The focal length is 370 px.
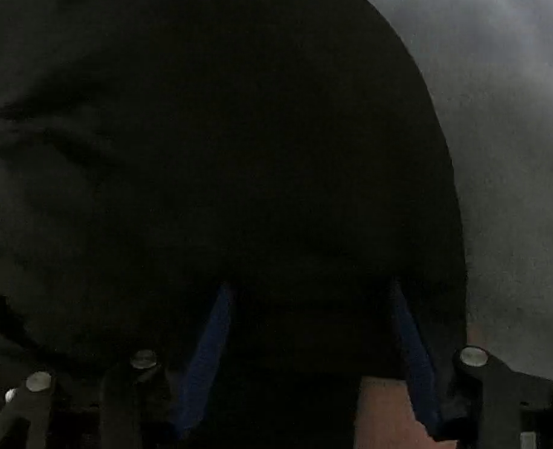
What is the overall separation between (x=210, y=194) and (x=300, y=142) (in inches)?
1.38

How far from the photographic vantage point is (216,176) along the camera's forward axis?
0.403 ft

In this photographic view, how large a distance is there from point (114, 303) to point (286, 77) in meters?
0.105

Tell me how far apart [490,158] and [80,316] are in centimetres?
18.0

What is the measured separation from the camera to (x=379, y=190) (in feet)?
0.384

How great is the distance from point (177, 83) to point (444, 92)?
107mm

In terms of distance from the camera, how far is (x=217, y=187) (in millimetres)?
124

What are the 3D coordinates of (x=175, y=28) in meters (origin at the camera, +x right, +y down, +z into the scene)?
(-0.035, -0.065, 0.109)

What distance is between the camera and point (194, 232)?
0.128 metres

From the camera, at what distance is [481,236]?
124 millimetres

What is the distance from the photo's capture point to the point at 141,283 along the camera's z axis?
13.2cm

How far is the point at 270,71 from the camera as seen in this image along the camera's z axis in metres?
0.111

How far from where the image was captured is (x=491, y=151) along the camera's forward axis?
0.419ft

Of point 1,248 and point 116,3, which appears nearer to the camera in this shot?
point 116,3

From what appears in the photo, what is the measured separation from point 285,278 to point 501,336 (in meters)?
0.083

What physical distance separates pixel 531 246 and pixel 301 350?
0.311 feet

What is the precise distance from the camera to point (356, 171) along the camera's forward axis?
0.381 feet

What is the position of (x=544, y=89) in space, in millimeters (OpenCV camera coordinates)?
(114, -57, 120)

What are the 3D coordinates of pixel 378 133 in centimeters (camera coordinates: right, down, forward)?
(3.3, -2.9, 11.4)
